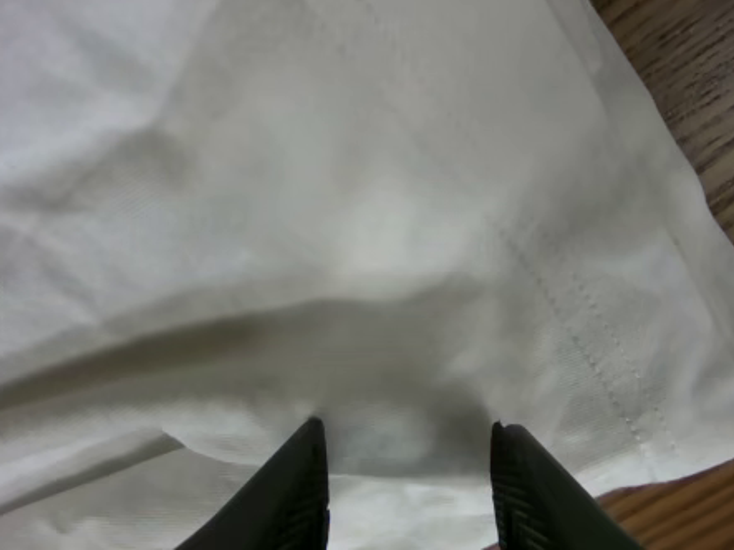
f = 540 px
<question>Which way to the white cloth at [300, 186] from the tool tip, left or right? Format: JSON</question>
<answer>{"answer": "left"}</answer>
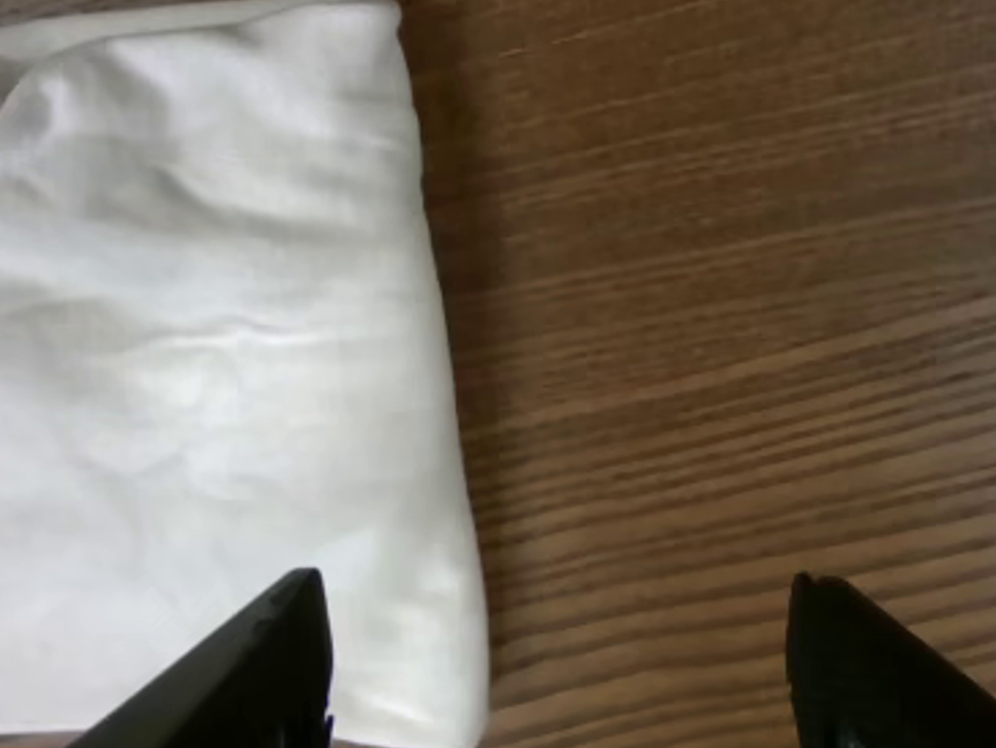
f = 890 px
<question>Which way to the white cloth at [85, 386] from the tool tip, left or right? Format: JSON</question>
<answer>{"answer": "left"}</answer>
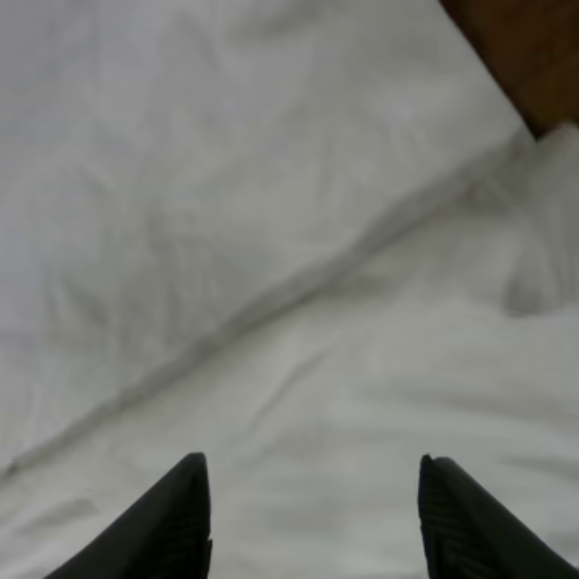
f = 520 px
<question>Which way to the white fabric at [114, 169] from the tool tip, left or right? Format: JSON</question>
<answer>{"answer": "left"}</answer>
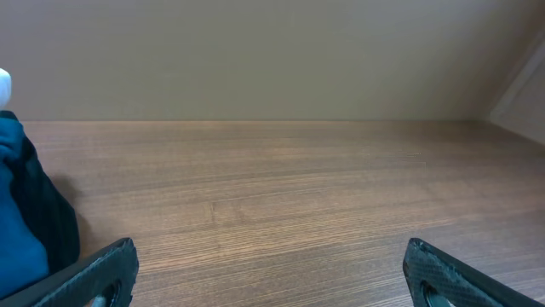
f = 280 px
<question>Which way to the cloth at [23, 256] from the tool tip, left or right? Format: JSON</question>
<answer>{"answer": "left"}</answer>
